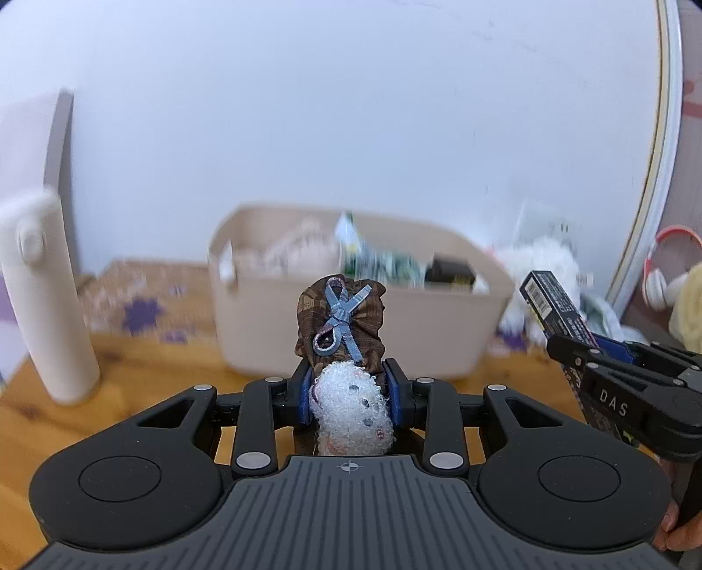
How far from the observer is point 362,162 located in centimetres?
43.7

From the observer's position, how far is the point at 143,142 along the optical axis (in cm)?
37.1

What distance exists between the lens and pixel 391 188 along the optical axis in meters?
0.460

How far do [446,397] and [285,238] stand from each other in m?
0.349

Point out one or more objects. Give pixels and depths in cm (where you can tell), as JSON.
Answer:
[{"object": "purple-flowered mat", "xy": [140, 298], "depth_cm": 36.8}, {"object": "warm-toned wooden tabletop", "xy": [145, 373], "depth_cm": 26.8}, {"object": "tall white cylindrical flask", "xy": [48, 307]}, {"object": "beige plastic storage bin", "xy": [431, 329], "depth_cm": 26.6}]

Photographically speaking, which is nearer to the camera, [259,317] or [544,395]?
[259,317]

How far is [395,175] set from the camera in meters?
0.451

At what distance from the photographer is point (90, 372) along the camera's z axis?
22.8 centimetres

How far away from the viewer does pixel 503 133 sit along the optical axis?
0.432 m

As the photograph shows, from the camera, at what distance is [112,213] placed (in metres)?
0.411

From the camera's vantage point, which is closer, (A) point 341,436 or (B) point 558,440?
(B) point 558,440

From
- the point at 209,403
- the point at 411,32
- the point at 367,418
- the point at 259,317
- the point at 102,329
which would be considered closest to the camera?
the point at 209,403

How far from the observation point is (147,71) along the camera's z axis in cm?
31.8

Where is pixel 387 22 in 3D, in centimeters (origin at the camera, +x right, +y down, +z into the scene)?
(4.6, -36.7, 33.5)

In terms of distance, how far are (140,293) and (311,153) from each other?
11.91 inches

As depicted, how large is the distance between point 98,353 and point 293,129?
366 millimetres

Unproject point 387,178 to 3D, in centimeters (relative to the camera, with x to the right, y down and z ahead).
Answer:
(4.8, -16.3, 45.2)

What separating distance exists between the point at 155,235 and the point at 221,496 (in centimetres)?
50.0
